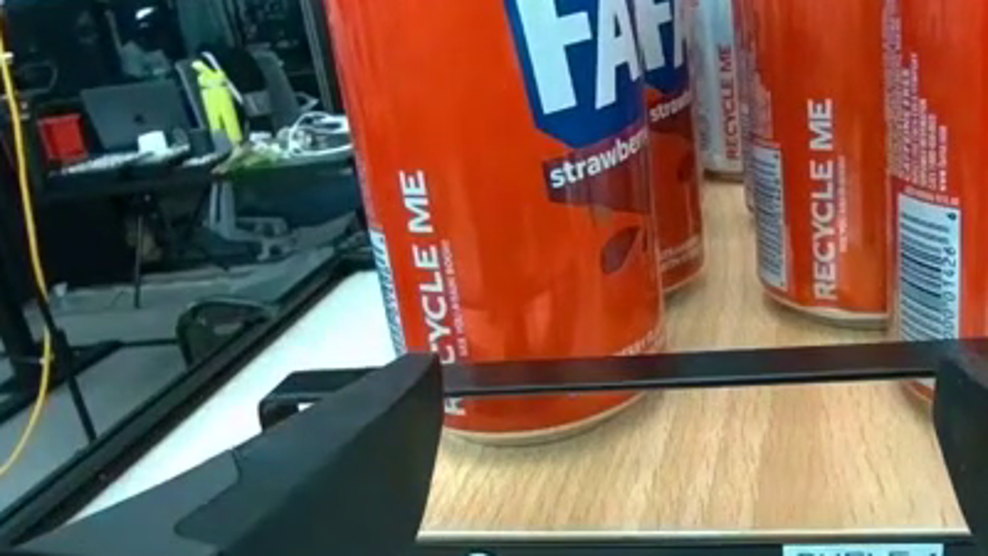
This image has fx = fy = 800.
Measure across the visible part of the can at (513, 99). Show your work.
Actual size ≈ 6.0 cm
Endpoints: (351, 118), (640, 86)
Size in the image = √((640 - 351)² + (118 - 86)²) = 291 px
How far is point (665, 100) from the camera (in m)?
0.236
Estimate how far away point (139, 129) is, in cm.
261.6
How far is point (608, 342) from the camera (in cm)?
17.6
